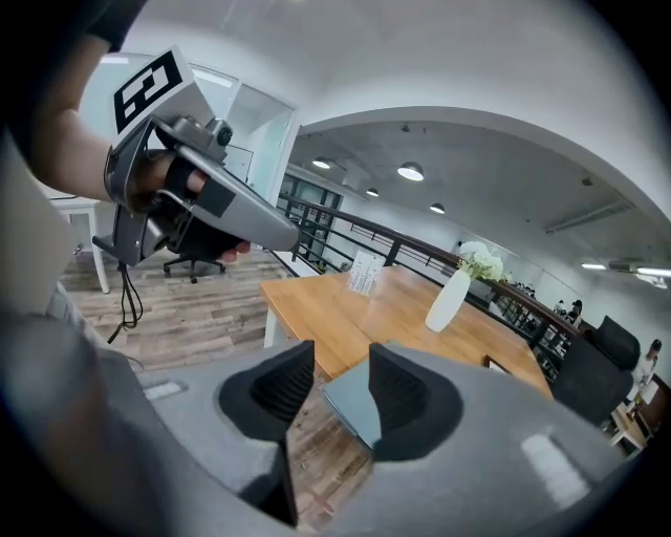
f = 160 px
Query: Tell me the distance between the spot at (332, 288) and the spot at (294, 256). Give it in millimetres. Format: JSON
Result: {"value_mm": 1940}
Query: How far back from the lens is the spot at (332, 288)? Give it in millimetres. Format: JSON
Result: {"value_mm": 498}
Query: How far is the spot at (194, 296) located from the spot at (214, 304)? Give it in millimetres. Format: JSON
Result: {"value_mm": 219}
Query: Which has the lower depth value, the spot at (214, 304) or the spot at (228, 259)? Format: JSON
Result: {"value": "spot at (228, 259)"}
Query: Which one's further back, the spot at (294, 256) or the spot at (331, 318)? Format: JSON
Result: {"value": "spot at (294, 256)"}
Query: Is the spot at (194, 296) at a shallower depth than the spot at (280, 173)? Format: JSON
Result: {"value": true}
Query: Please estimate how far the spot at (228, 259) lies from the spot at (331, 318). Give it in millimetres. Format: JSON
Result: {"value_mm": 285}
